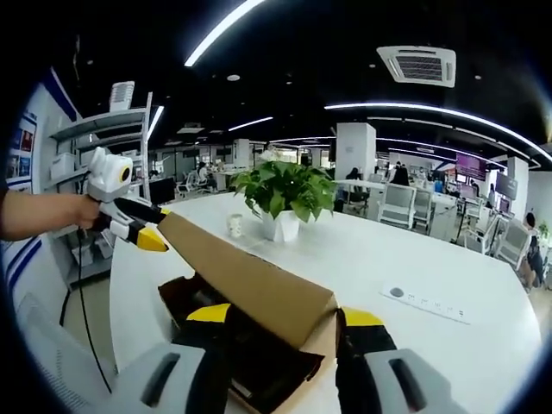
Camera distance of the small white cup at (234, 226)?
The depth of the small white cup at (234, 226) is 71 cm.

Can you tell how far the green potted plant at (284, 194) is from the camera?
From where the picture was taken, the green potted plant at (284, 194) is about 60 cm away.

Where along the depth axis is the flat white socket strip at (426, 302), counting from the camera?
The camera depth at the flat white socket strip at (426, 302) is 33 cm.

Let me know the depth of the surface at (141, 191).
The distance between the camera and the surface at (141, 191) comes out to 169 cm.

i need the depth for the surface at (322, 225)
The surface at (322, 225) lies at roughly 88 cm from the camera.

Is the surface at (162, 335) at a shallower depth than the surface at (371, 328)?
no

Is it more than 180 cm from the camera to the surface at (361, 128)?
yes

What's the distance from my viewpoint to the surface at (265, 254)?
The camera is separated from the surface at (265, 254) by 60 cm.

